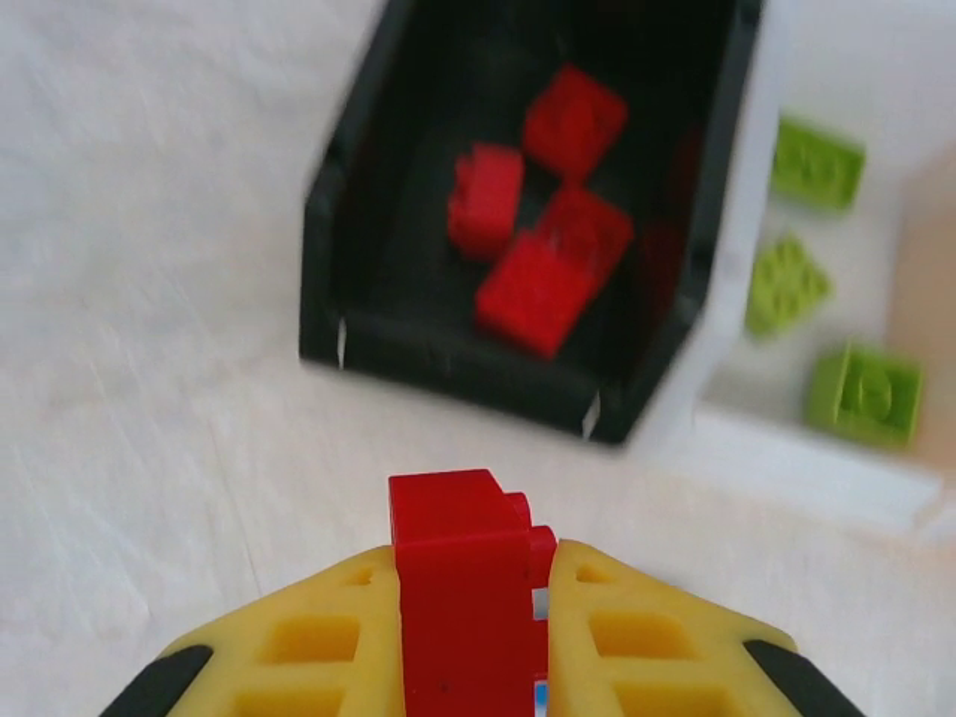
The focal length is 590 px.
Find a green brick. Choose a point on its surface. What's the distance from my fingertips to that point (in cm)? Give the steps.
Where the fingertips would meet: pixel (474, 582), depth ≈ 9.3 cm
Green brick: pixel (864, 396), depth ≈ 22.8 cm
Forward = object depth - fingertip depth = 22.8 - 9.3 = 13.5 cm
Right of the fingertips ≈ 15.4 cm
Down from the fingertips ≈ -2.1 cm
Total distance = √(forward² + right² + down²) = √(13.5² + 15.4² + (-2.1)²) = 20.6 cm
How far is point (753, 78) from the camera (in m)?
0.19
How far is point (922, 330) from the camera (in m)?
0.24
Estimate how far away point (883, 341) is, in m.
0.25
